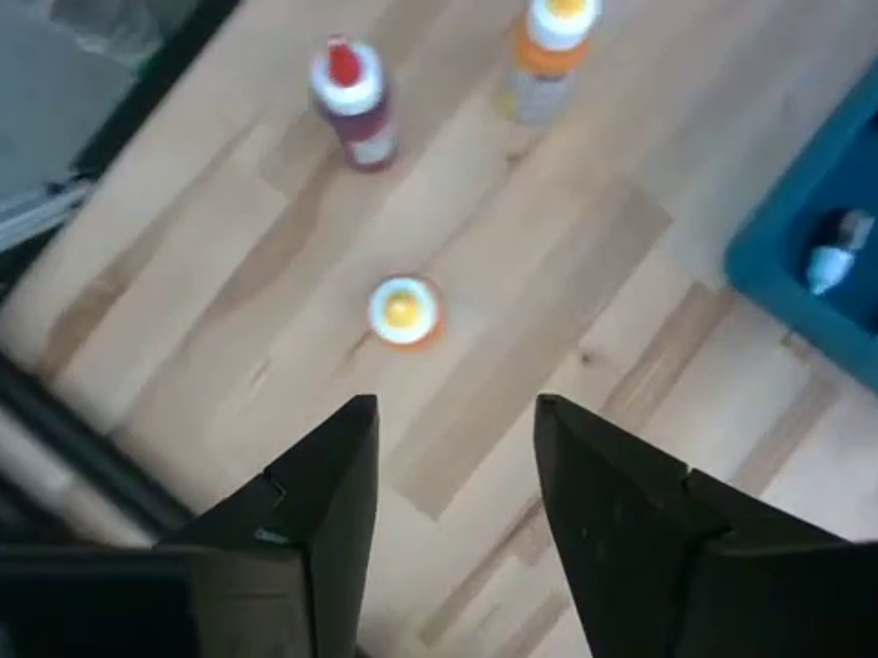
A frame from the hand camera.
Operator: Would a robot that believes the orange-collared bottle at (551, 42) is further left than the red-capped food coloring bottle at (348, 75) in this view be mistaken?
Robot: Yes
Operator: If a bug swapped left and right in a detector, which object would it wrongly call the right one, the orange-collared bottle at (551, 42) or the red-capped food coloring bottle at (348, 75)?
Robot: The red-capped food coloring bottle
